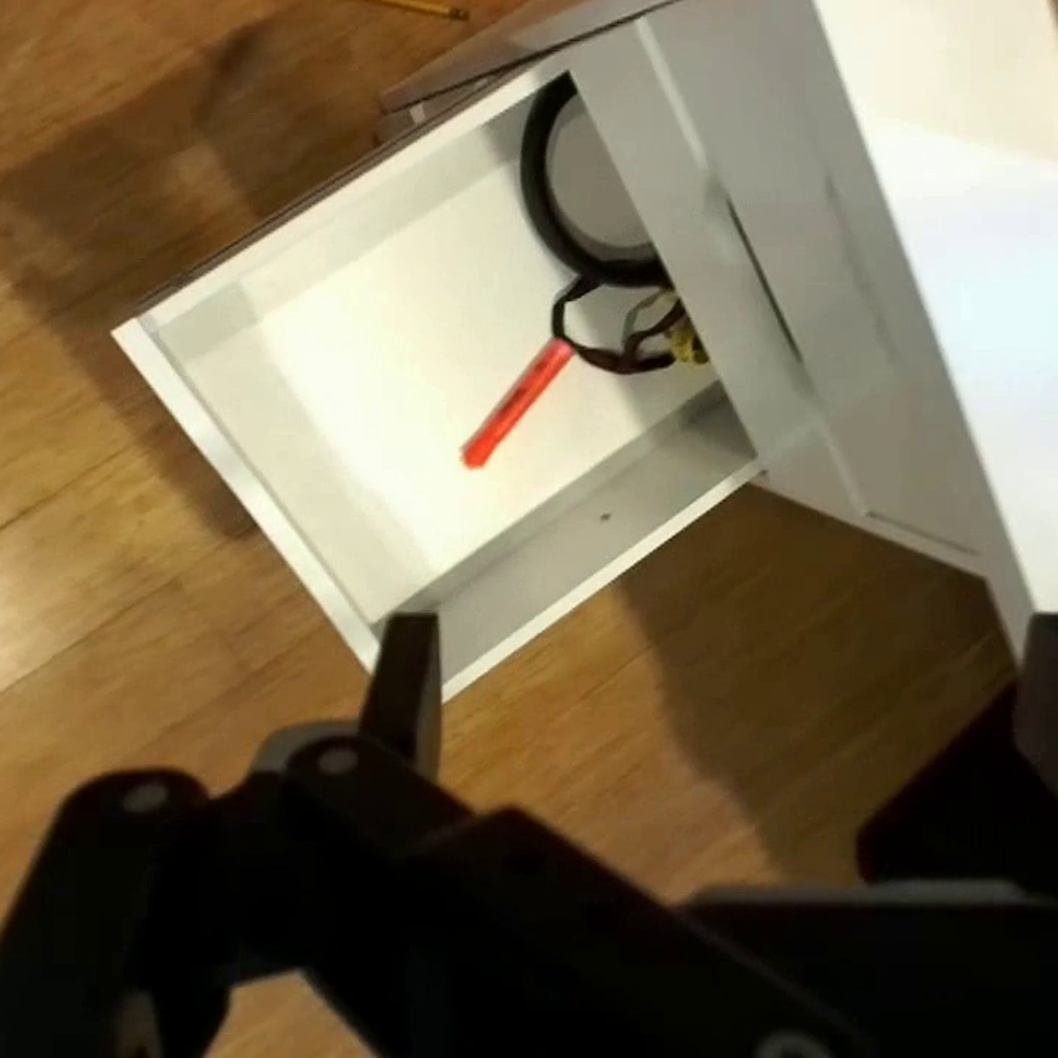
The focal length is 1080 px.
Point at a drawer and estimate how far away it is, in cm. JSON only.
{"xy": [329, 354], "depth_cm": 77.4}
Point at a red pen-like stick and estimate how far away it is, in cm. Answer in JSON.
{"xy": [559, 350], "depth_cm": 82.5}
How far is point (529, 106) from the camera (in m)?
0.775
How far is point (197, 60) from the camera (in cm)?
100.1
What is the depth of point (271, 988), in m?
1.295
